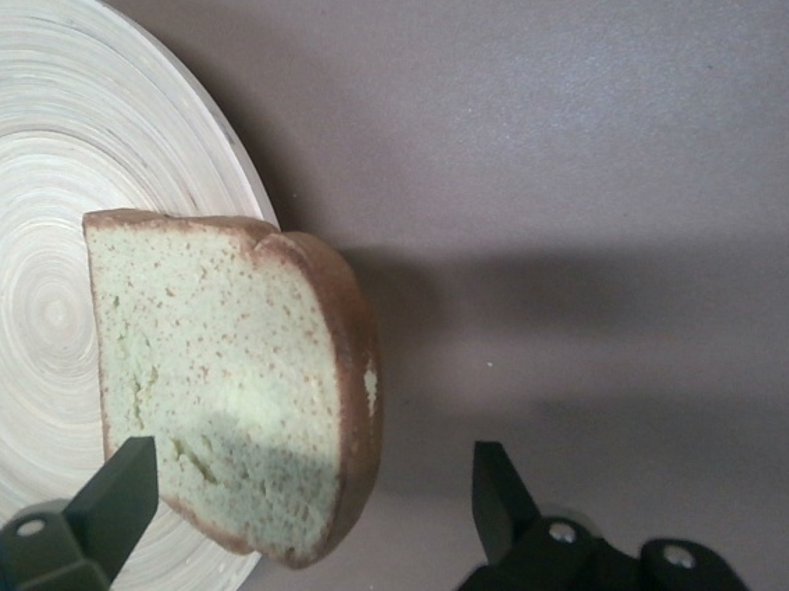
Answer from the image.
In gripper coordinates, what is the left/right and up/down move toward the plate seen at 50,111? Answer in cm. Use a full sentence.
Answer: To center the plate seen at 50,111 on the tool axis, the gripper moves 12.1 centimetres to the left and 11.5 centimetres up.
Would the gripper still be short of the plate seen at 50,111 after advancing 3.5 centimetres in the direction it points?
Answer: yes
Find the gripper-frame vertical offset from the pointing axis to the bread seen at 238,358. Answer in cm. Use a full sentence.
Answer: The up/down offset of the bread seen at 238,358 from the tool axis, in the end effector's frame, is 2.9 centimetres up.
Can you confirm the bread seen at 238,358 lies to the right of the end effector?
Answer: no
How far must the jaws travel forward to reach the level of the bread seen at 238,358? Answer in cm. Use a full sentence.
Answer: In the pointing direction, the distance still to close between the jaws and the bread seen at 238,358 is 0.6 centimetres.
